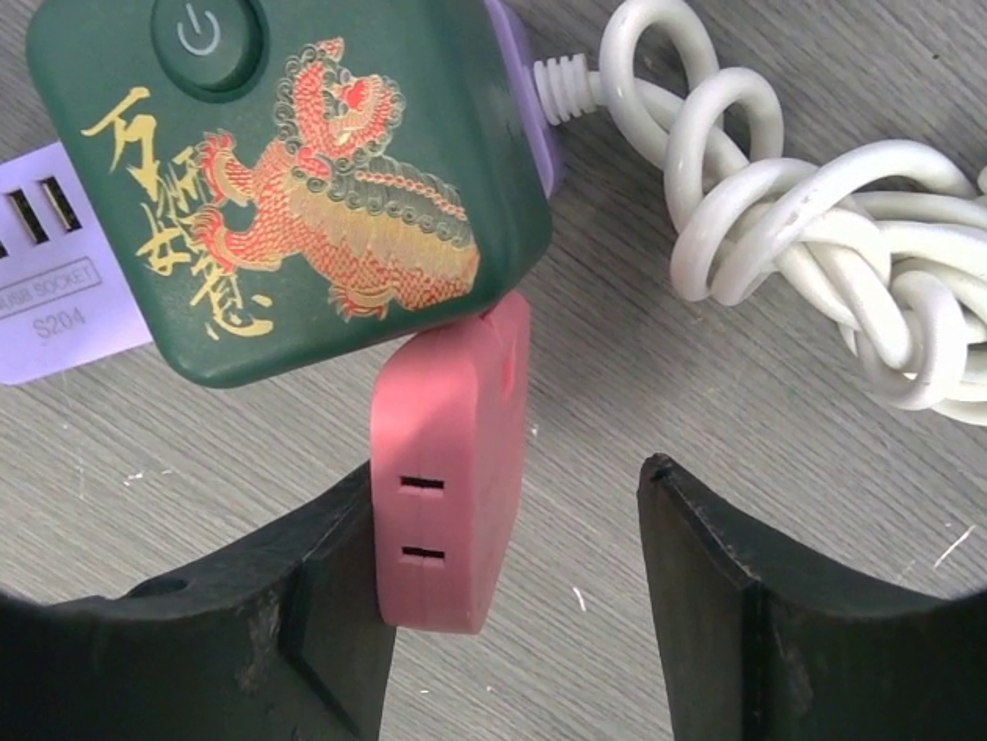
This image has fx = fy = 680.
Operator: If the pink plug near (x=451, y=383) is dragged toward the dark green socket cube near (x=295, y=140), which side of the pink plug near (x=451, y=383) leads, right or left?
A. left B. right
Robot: A
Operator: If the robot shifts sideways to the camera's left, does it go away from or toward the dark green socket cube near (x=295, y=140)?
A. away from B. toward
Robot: B
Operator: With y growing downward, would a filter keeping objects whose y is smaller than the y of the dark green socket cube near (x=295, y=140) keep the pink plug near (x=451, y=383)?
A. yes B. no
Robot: B
